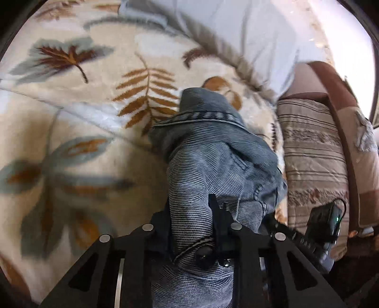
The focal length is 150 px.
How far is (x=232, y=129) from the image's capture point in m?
0.116

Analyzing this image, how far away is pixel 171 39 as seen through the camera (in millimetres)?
175

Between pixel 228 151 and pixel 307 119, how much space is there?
632 millimetres

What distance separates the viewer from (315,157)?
1.356 ft

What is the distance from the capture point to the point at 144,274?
0.151 ft

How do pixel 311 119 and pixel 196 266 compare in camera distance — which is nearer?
pixel 196 266

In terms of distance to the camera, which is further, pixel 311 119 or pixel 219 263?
pixel 311 119

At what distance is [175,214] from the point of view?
0.283ft

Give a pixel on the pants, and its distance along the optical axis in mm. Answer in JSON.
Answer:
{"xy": [213, 151], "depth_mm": 108}

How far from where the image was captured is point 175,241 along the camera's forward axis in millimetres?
79

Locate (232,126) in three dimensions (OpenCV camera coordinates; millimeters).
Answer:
(35, -29, 116)

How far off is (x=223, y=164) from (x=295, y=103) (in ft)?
2.298

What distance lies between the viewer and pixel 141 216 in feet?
0.431

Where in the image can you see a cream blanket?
(82, 99)

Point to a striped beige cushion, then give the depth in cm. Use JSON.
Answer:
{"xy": [309, 147], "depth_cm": 43.5}

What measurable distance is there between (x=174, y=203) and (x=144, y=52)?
17.8 centimetres

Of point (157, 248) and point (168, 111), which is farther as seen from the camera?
point (168, 111)

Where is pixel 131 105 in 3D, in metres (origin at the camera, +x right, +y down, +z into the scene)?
(-0.066, -0.061, 0.145)

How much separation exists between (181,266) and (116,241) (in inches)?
1.59

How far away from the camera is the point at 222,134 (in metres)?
0.112
